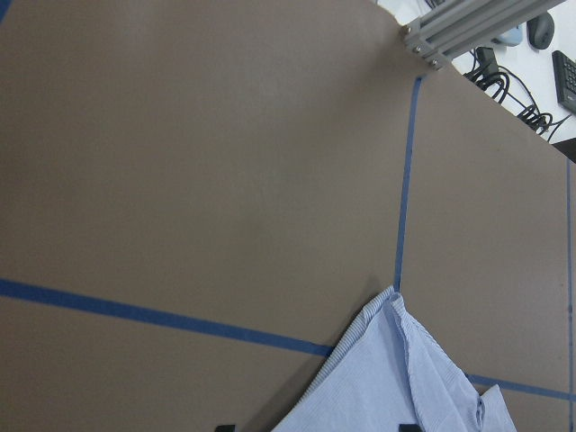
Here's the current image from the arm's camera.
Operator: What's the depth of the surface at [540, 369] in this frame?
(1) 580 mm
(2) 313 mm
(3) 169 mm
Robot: 1
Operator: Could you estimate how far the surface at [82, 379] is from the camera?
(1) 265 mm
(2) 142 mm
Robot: 1
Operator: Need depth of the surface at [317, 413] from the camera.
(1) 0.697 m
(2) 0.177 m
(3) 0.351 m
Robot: 3
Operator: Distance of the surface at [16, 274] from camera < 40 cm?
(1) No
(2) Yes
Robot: 2
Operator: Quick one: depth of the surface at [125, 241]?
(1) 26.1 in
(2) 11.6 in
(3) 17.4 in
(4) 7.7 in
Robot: 2
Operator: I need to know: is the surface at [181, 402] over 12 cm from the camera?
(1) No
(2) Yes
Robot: 2
